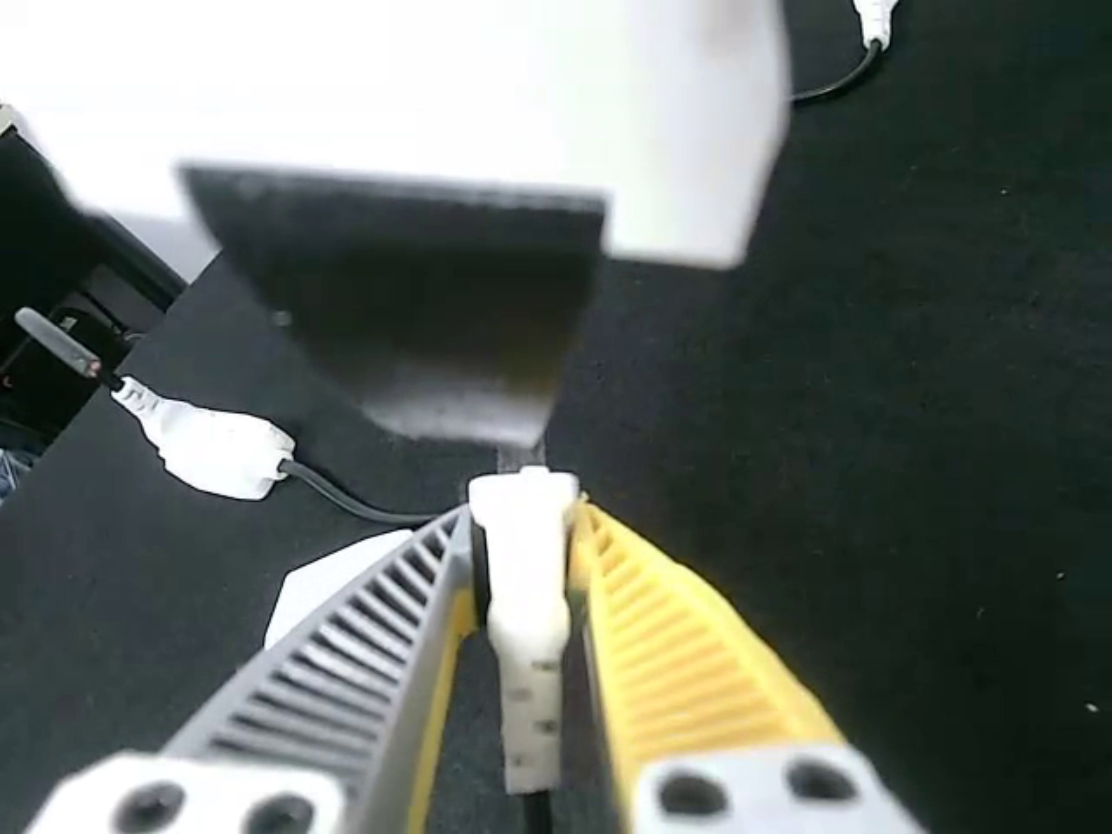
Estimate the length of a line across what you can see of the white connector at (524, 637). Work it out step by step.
Physical size ≈ 4.5 cm
Opposite edges: (524, 468), (524, 793)
Size in the image = 793 - 468 = 325 px
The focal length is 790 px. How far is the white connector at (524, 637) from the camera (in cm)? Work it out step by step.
Depth = focal length · physical size / size in the image = 790 · 4.5 / 325 = 10.9 cm
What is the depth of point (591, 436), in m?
0.258
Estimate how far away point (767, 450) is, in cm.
22.3
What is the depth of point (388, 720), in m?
0.082
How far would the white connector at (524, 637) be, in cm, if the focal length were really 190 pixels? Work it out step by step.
Depth = focal length · physical size / size in the image = 190 · 4.5 / 325 = 2.6 cm
